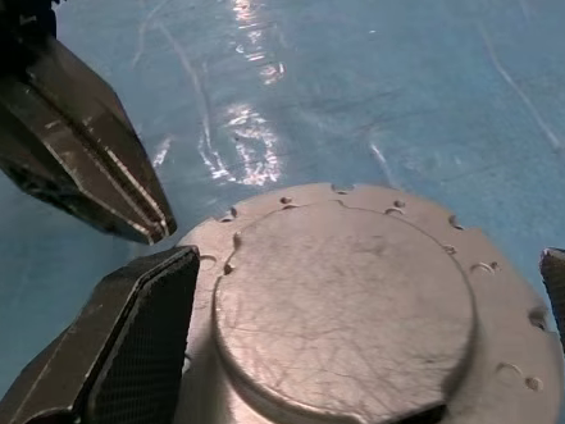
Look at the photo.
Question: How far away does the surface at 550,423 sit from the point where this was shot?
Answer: 87 mm

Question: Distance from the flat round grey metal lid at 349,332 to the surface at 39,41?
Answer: 109 mm

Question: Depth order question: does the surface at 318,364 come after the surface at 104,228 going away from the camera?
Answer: no

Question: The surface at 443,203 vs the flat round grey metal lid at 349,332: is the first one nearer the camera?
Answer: no

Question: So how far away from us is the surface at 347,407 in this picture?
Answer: 84 mm

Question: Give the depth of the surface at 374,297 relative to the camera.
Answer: 99 mm

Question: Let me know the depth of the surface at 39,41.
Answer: 135 mm

